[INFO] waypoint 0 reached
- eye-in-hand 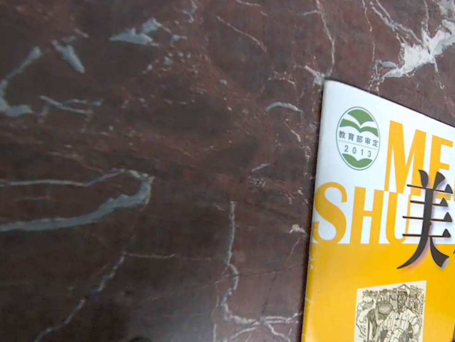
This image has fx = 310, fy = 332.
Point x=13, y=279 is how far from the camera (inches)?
4.2 inches
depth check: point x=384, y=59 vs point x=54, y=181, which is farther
Point x=384, y=59
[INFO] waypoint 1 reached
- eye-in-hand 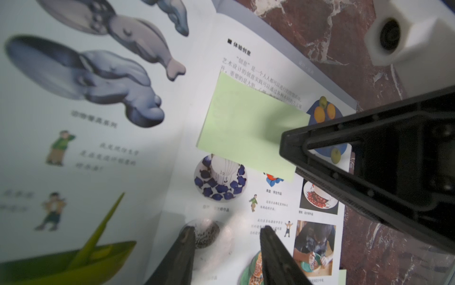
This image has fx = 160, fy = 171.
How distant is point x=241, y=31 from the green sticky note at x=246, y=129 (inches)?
2.8 inches
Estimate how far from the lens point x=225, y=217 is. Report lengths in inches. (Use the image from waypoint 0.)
5.0 inches
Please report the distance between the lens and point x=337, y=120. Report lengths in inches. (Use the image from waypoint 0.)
5.7 inches
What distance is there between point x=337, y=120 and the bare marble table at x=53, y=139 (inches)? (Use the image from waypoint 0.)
4.4 inches
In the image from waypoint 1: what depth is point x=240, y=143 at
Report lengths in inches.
4.5 inches
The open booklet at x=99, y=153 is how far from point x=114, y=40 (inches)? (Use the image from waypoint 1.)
2.2 inches
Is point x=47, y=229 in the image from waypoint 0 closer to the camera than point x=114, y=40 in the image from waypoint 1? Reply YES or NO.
NO
